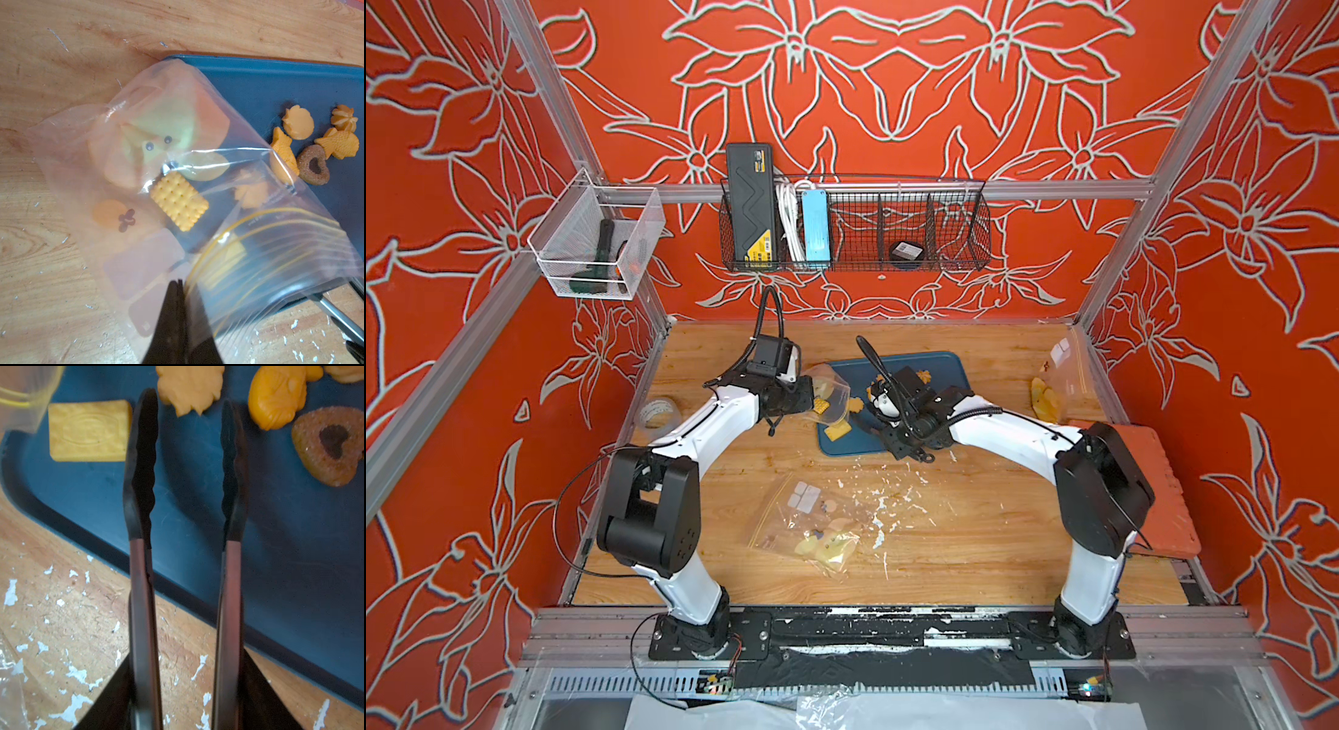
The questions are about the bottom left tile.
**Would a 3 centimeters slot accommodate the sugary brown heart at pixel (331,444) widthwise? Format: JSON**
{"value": false}

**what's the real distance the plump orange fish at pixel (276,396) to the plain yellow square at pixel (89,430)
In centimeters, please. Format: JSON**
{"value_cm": 12.3}

